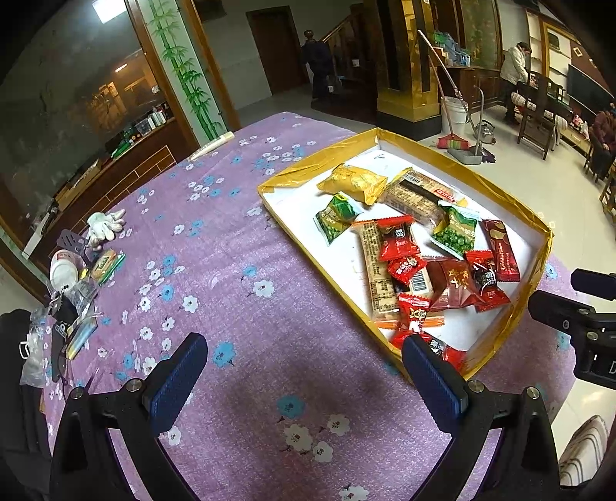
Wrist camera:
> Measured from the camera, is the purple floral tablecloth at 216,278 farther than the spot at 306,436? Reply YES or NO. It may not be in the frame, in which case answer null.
YES.
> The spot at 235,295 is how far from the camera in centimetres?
26.1 centimetres.
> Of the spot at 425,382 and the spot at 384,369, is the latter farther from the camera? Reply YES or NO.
YES.
